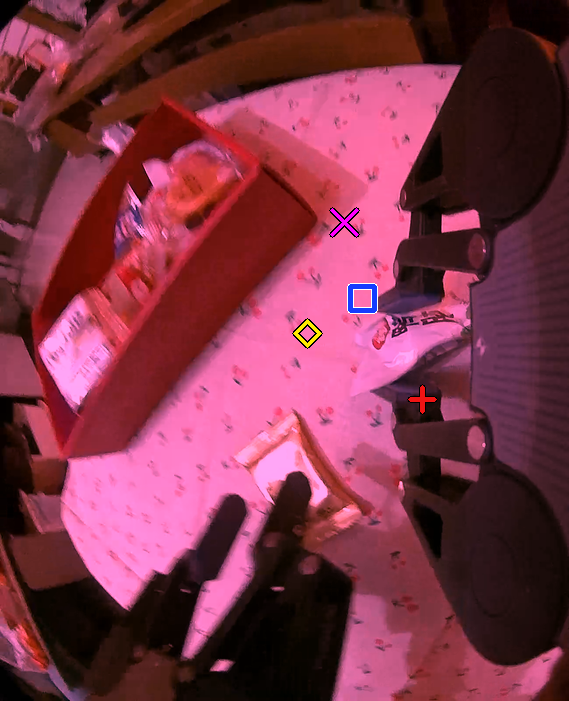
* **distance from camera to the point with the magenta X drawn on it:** 195mm.
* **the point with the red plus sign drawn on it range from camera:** 89mm.
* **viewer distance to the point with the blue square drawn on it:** 184mm.
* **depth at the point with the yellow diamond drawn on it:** 199mm.
